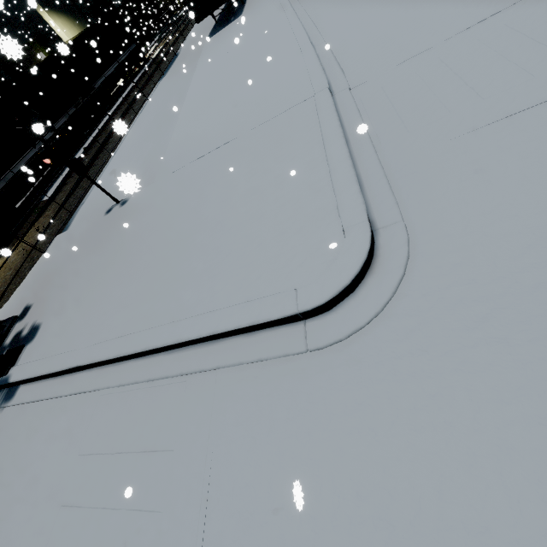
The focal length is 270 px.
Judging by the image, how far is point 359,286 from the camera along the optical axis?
3.32 metres

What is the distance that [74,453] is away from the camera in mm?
4125

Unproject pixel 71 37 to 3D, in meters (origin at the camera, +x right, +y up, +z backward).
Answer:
(-21.91, 25.61, -29.64)

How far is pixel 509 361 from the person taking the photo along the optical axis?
2.34m

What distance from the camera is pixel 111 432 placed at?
401cm

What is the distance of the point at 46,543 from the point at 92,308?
3.59 m

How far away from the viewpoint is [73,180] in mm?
13562

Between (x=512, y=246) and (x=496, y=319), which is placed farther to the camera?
(x=512, y=246)

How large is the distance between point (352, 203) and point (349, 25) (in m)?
7.89

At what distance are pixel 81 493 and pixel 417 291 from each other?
5.02 meters

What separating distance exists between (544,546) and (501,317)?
1601 millimetres

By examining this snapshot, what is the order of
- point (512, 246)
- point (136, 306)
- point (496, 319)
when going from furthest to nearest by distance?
point (136, 306), point (512, 246), point (496, 319)

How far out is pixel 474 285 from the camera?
110 inches

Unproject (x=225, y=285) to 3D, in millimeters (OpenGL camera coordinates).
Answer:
(-731, -188, -4141)

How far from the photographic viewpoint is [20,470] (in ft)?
14.7

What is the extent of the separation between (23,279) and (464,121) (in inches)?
481

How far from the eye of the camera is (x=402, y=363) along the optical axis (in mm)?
2711

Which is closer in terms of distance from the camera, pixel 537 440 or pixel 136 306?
pixel 537 440

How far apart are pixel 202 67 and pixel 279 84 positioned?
8702mm

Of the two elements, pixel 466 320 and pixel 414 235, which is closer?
pixel 466 320

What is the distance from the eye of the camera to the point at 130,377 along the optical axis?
432cm

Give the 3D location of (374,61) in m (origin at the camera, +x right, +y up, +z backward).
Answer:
(2.32, 4.84, -6.26)

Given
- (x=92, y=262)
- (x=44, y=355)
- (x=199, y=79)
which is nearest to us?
(x=44, y=355)
